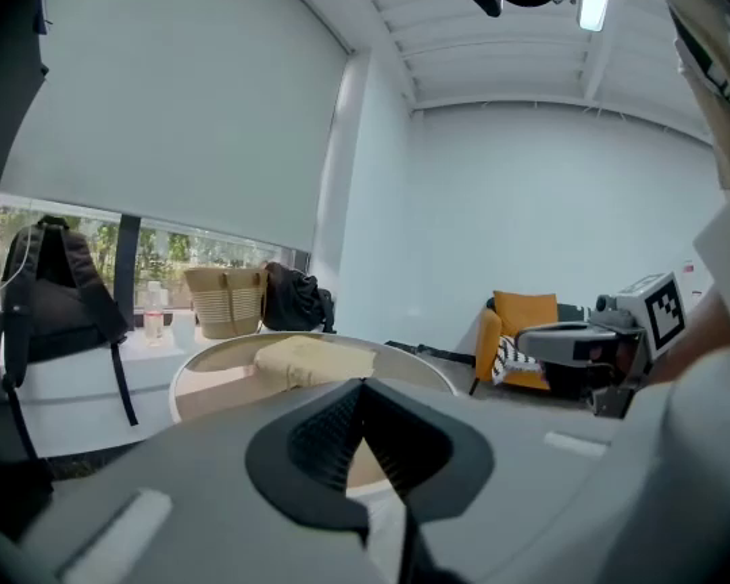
So how far away from us is the spot at x=289, y=245 in this picture, in m? No need to be exact.
=> 1.1 meters.
Can you tell me whether the spot at x=526, y=162 or the spot at x=333, y=142 is closer to the camera?
=> The spot at x=333, y=142.
What is the distance between the camera and the spot at x=280, y=321, in m? No need to be exact.
=> 0.9 meters.
I want to know how far the spot at x=364, y=254 is from the camera. Report lengths in m. No need to be exact.
=> 1.3 meters.
Distance, the spot at x=523, y=216 to the spot at x=289, y=245, in m? No need to be exact.
=> 1.9 meters.
